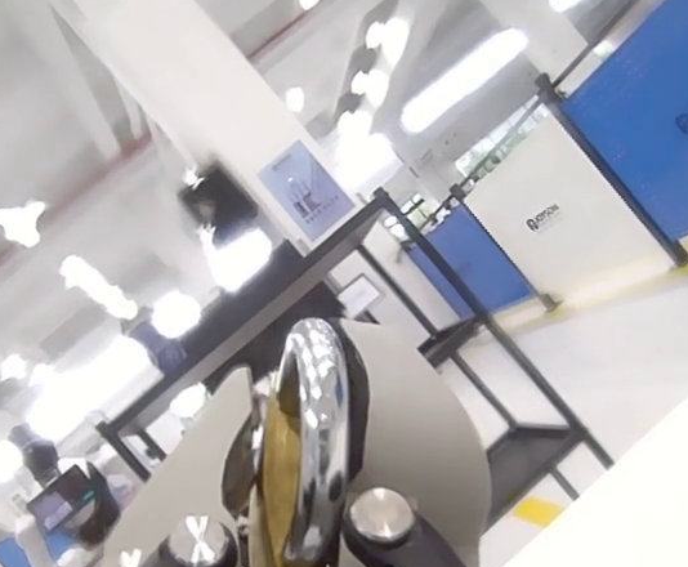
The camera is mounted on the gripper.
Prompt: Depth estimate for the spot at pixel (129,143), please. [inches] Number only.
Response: 242.2

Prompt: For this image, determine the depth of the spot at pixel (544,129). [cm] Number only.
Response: 370.1

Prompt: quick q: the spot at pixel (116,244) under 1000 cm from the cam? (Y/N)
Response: Y.

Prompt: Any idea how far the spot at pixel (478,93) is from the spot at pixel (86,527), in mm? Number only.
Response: 5871

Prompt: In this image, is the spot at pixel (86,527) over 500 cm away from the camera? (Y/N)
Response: N.

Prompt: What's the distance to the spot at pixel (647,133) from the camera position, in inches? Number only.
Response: 124.4

